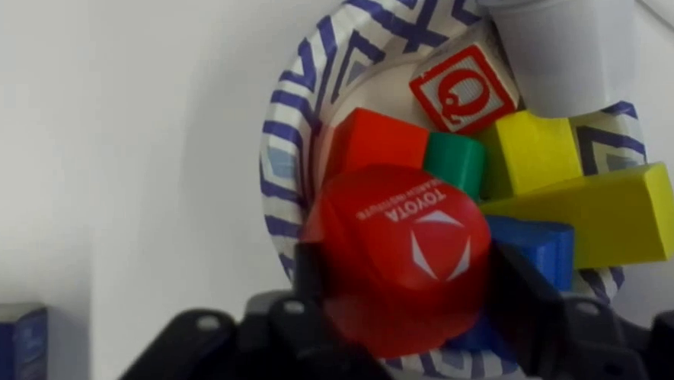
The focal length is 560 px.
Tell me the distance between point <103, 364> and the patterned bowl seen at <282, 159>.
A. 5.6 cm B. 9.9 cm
B.
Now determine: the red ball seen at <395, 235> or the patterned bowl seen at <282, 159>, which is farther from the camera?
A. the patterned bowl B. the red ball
A.
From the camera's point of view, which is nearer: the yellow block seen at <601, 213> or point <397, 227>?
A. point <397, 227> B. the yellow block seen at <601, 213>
A.
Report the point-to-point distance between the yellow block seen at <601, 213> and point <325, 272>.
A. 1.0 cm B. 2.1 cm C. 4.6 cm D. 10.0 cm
D.
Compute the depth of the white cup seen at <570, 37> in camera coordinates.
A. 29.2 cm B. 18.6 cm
B.
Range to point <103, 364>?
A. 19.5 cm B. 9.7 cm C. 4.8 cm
A.
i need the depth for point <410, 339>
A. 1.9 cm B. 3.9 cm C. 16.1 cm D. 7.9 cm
C.
